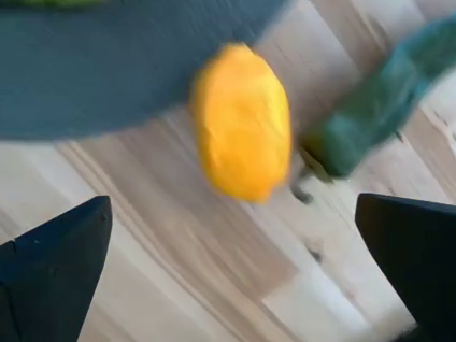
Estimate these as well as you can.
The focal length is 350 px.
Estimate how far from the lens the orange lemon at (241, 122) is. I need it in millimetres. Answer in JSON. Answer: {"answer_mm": 155}
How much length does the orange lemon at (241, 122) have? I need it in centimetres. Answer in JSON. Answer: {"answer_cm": 7.7}
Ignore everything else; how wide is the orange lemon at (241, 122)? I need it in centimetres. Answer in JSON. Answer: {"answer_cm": 4.5}
